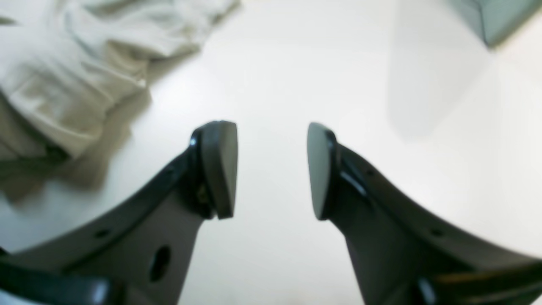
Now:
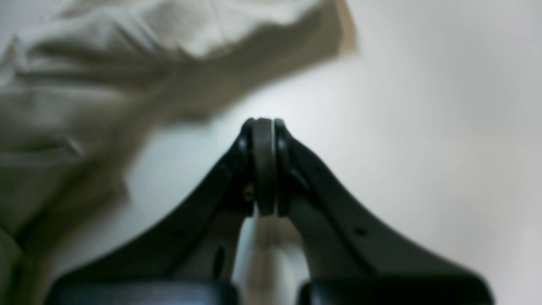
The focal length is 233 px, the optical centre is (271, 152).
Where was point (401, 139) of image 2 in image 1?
[208, 33]
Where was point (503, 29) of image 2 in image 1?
out of view
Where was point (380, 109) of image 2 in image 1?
[199, 21]
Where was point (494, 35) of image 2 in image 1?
out of view
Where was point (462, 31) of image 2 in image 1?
out of view
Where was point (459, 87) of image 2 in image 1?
[235, 14]
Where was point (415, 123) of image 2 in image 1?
[215, 27]
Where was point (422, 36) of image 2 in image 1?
out of view
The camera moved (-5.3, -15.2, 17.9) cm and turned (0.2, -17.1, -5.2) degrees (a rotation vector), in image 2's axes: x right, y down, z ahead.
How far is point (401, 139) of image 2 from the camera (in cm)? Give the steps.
Same point in image 1: (208, 33)
Lens distortion: small
Without the rotation = (208, 33) rotated by (-0.2, 17.1, 5.2) degrees = (290, 35)
Parallax in x = 290 − 401 = -111 px
Pixels from centre = 290 − 271 = 19 px
Depth = (focal length × move right − pixels from centre × move ahead) ÷ parallax = (233 × (-5.3) − 19 × 17.9) ÷ (-111) = (-1234.9 − 340.1) ÷ (-111) = -1575 ÷ (-111) = 14.2 cm
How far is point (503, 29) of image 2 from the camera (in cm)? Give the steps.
Same point in image 1: out of view, so can't triangulate
Depth by eye ≈ 15.4 cm
